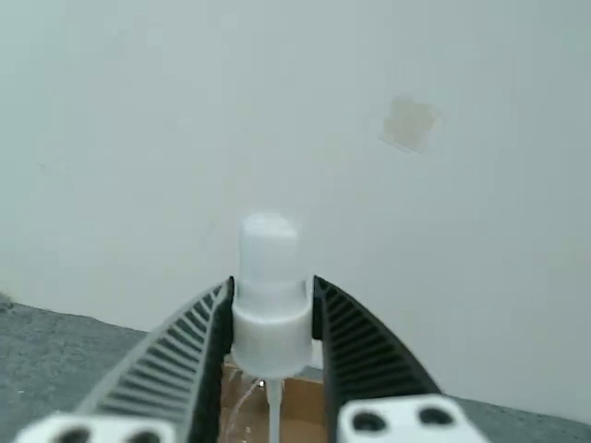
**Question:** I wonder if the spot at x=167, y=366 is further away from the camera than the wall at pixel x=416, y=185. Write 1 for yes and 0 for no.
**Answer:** 0

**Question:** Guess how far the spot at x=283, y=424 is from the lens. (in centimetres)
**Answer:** roughly 46.5 centimetres

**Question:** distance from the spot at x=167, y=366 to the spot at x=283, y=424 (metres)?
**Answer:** roughly 0.425 metres

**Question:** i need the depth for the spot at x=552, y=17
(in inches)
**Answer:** roughly 20.0 inches

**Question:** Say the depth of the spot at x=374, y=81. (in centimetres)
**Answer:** roughly 50.2 centimetres

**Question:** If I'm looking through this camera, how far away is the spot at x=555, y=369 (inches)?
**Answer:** roughly 26.6 inches

